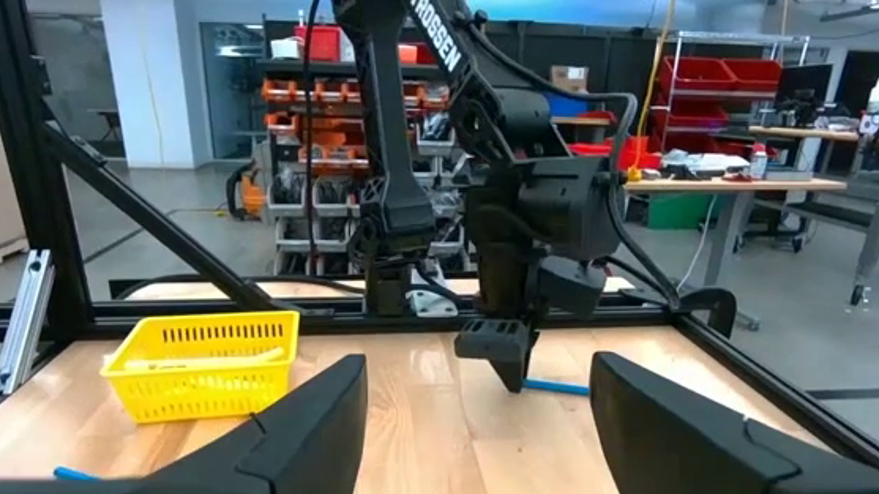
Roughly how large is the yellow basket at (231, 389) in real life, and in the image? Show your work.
Physical size ≈ 14.9 cm
Edge pixels: (101, 372), (290, 363)
Size in the image = √((290 - 101)² + (372 - 363)²) = 189 px
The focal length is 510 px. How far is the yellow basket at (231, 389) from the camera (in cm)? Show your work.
Depth = focal length · physical size / size in the image = 510 · 14.9 / 189 = 40.2 cm
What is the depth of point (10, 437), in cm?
41.1
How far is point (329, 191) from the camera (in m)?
2.211
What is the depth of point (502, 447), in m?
0.419
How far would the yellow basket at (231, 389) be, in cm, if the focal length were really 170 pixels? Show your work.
Depth = focal length · physical size / size in the image = 170 · 14.9 / 189 = 13.4 cm
